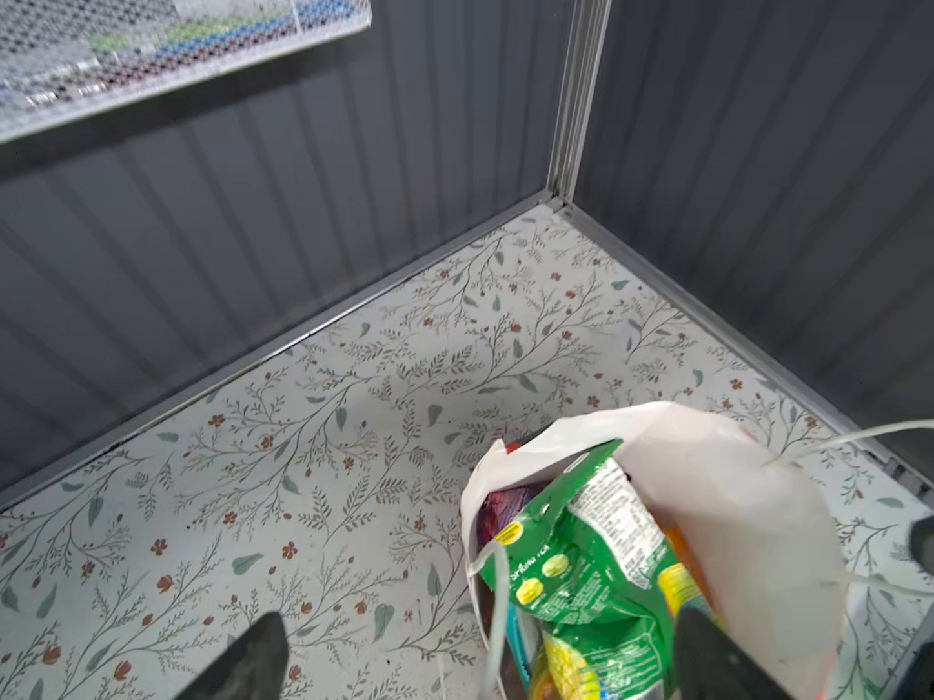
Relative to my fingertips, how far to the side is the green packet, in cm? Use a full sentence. Relative to the jaws, the side-to-side position of the green packet is 7.3 centimetres right.
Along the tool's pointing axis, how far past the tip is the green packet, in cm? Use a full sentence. For the fingertips to be even with the green packet, the arm must advance 11.8 centimetres.
